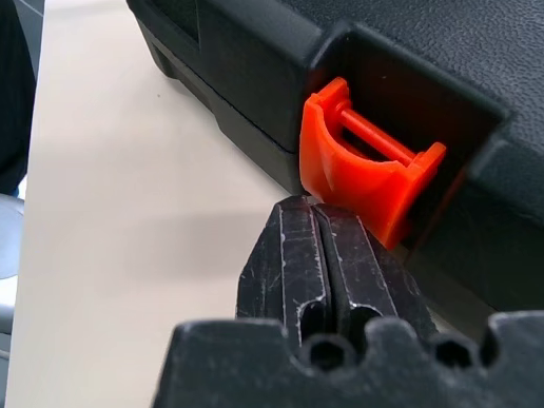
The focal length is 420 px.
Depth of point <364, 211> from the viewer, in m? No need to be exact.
Roughly 0.08 m.
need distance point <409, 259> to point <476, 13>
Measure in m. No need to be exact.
Roughly 0.05 m.
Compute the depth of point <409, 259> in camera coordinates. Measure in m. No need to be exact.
Roughly 0.09 m.
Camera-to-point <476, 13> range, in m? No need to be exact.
Roughly 0.08 m.
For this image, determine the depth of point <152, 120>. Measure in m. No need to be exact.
Roughly 0.16 m.
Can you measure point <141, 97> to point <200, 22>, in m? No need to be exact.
Roughly 0.07 m.
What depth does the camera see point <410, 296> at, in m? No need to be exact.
Roughly 0.06 m.
